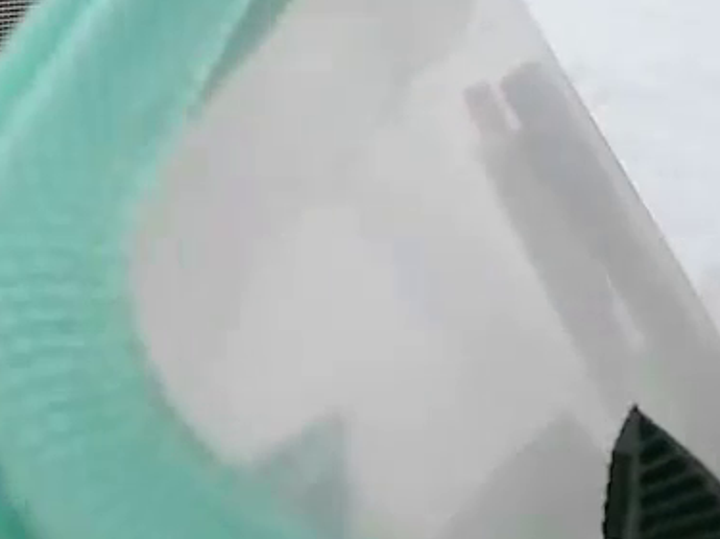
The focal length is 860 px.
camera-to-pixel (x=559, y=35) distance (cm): 35.3
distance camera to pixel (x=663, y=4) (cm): 33.3
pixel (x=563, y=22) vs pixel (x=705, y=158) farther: pixel (x=563, y=22)
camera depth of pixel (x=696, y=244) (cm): 27.4
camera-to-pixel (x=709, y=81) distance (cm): 30.4
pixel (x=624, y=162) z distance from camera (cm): 30.5
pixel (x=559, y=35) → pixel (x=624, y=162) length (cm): 7.6
